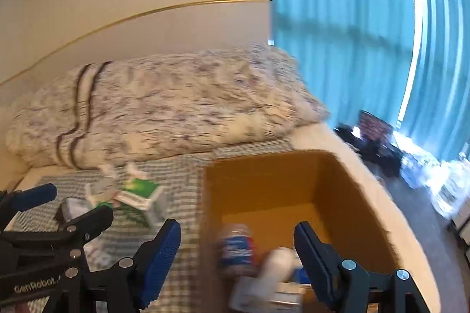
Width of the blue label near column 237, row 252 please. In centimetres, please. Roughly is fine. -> 5
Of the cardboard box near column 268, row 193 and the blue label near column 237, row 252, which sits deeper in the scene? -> cardboard box
